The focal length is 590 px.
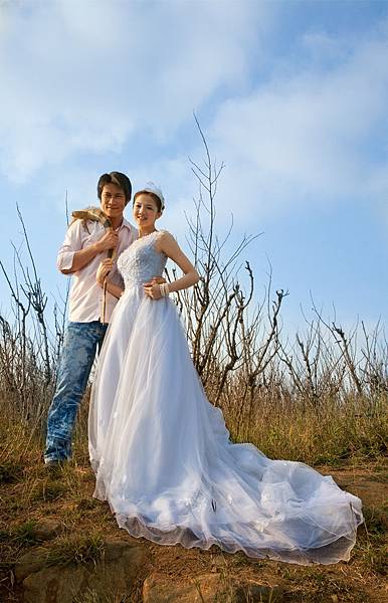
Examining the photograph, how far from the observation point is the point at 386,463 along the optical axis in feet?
16.5

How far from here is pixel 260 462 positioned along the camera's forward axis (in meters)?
3.91

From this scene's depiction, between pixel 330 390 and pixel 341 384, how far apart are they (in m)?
0.17

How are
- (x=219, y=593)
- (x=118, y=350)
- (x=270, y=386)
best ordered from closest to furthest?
(x=219, y=593), (x=118, y=350), (x=270, y=386)

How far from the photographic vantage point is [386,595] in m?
2.90

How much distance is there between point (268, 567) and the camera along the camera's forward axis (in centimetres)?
306

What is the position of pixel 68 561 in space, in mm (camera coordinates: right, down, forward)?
(-689, 1430, 3234)

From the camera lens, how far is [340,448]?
527cm

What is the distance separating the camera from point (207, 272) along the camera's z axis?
19.0 feet

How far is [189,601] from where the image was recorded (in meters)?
2.82

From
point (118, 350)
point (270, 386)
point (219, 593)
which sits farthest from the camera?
point (270, 386)

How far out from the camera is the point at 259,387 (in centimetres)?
639

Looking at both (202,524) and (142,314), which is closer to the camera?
(202,524)

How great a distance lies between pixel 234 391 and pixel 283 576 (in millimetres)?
3295

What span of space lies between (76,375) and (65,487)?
2.53 feet

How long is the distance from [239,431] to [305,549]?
224 cm

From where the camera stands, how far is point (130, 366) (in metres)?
3.91

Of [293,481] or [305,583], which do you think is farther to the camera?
[293,481]

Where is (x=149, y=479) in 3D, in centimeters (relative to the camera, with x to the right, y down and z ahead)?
(-27, 106, 351)

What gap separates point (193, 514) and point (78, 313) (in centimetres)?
173

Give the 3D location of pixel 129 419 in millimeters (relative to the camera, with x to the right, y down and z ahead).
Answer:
(-410, 746, 3713)

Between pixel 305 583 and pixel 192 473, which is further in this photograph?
pixel 192 473

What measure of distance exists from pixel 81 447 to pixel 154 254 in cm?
182
